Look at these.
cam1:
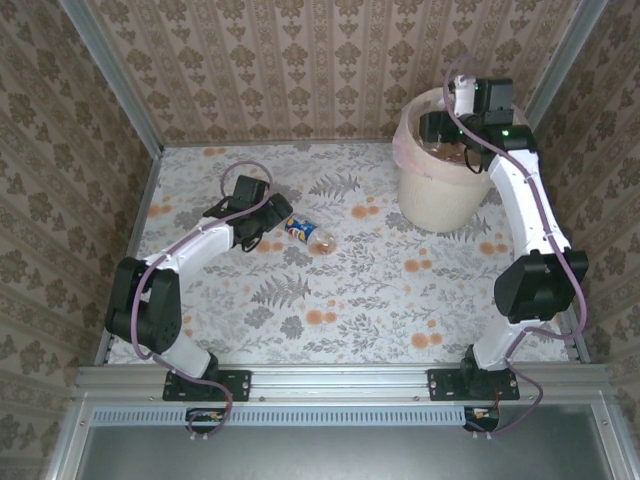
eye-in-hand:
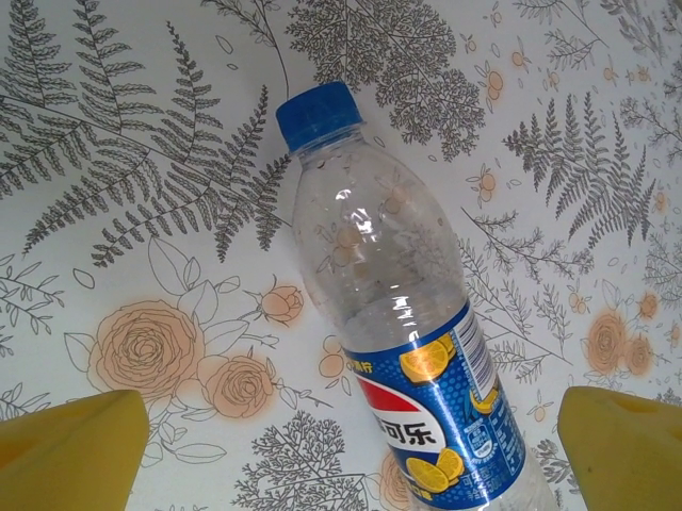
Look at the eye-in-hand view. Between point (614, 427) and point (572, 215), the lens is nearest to point (614, 427).
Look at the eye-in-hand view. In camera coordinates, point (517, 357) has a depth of 10 inches.
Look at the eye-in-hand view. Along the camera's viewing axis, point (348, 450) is 8 inches out.
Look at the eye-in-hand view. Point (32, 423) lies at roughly 3 inches from the camera.
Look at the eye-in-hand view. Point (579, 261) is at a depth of 11 inches.
